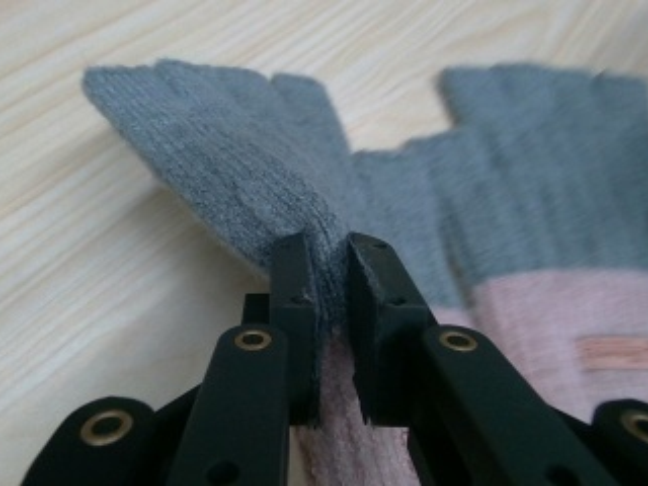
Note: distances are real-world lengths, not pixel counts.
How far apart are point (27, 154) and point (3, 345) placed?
7.0 centimetres

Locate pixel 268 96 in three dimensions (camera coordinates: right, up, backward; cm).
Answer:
(-2.2, 5.7, -16.9)

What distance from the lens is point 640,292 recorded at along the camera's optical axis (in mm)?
177

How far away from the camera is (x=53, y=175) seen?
153 millimetres

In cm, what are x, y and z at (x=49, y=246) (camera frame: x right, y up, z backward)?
(-9.4, -0.1, -14.4)

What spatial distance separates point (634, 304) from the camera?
0.174 meters

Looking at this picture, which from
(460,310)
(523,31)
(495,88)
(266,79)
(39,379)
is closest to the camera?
(39,379)

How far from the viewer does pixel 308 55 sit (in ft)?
0.642

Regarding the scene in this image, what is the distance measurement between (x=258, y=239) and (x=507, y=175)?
12.2 cm

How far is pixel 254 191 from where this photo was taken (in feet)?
0.380

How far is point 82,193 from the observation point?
0.501 ft

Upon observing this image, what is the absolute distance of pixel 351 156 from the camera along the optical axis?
0.177m

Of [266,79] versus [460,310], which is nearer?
[460,310]

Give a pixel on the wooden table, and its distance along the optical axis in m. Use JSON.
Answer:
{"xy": [13, 203], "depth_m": 0.147}

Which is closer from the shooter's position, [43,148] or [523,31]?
[43,148]

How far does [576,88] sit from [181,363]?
0.213 m

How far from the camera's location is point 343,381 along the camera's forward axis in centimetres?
9.7

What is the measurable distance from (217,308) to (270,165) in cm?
5.5
